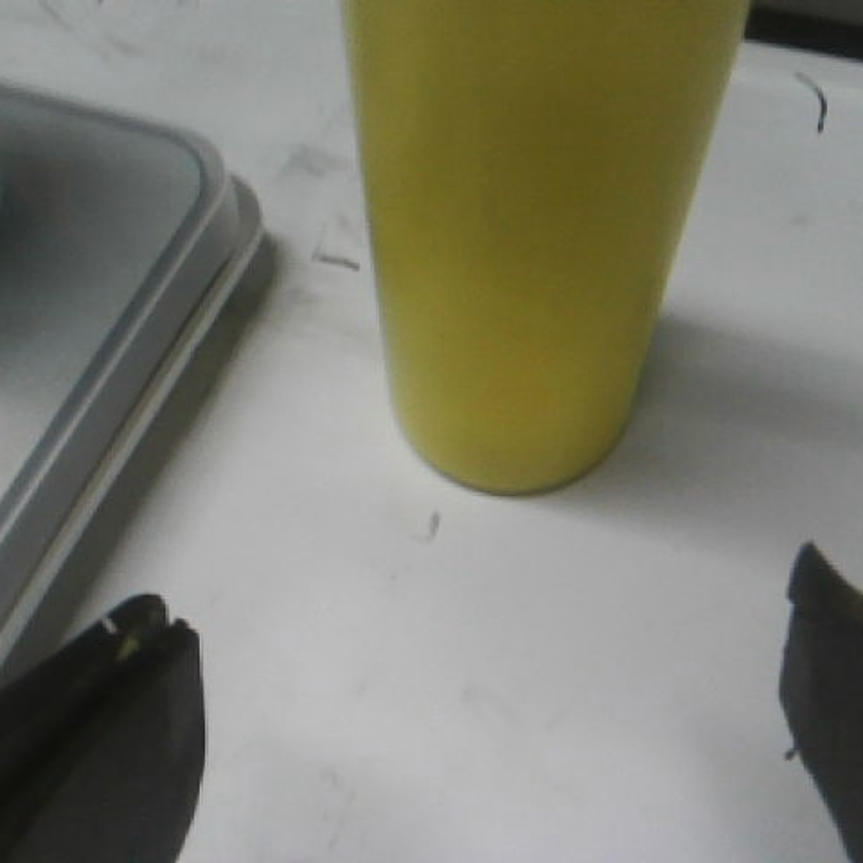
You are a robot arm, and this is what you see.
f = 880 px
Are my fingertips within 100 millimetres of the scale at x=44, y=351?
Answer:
no
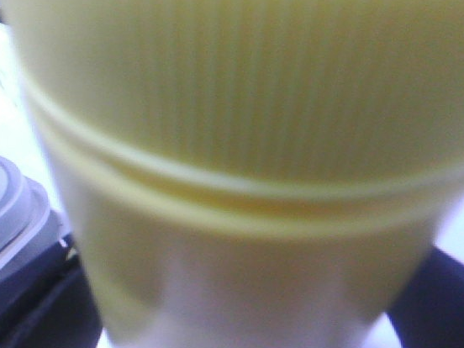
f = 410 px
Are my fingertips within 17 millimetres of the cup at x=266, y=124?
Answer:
no
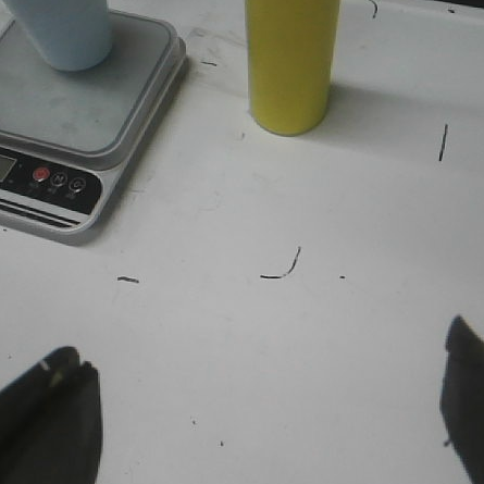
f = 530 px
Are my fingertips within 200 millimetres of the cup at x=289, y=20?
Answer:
no
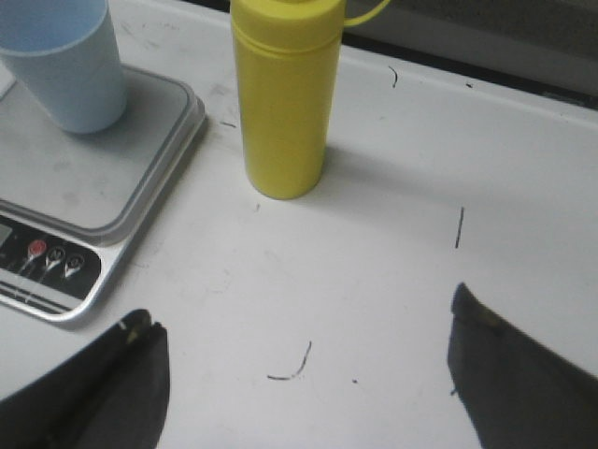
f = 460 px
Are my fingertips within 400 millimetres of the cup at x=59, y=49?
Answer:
yes
